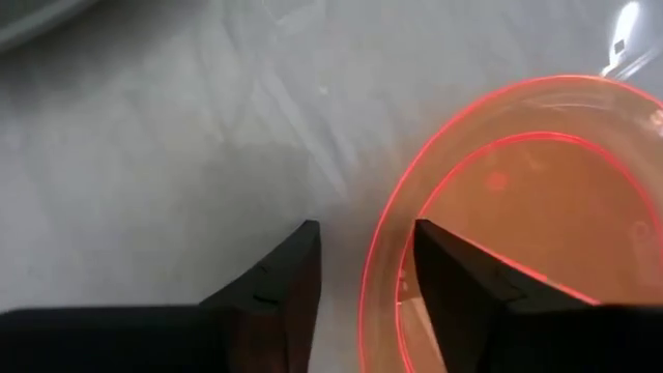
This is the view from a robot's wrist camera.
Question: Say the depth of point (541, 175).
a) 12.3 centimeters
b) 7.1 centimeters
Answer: a

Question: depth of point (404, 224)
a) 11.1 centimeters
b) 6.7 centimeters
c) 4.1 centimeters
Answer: a

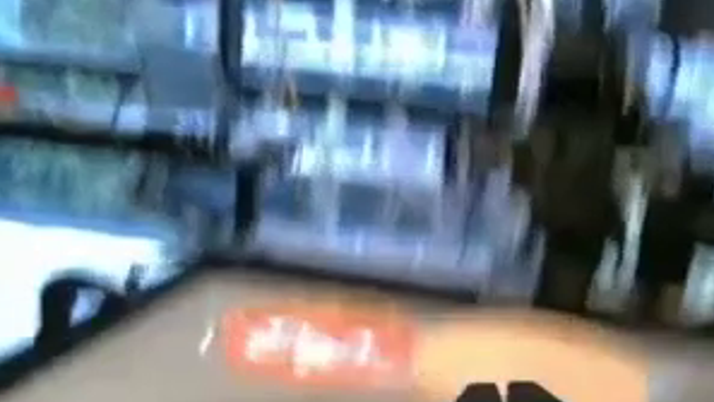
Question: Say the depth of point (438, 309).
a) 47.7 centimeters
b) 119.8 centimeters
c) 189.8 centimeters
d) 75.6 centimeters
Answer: d

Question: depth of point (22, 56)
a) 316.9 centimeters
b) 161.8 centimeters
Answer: a

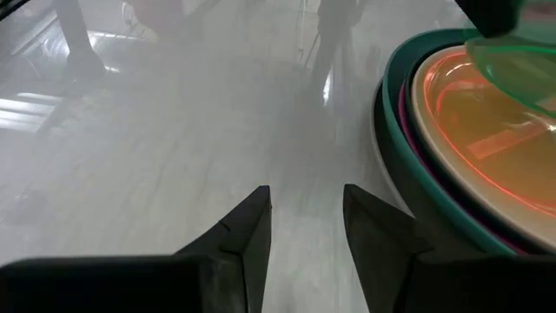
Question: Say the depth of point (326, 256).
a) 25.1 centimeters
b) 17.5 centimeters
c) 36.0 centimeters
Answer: b

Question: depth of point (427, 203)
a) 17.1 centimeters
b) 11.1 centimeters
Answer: a

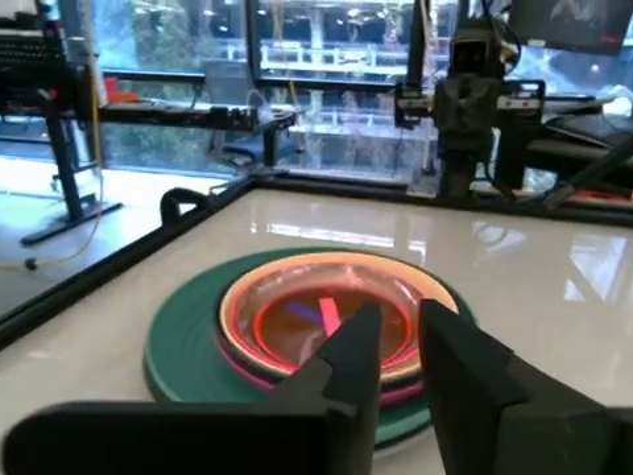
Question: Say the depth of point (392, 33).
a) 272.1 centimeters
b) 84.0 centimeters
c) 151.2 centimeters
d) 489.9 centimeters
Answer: a

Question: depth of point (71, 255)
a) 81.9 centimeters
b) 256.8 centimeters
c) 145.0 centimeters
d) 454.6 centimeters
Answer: b

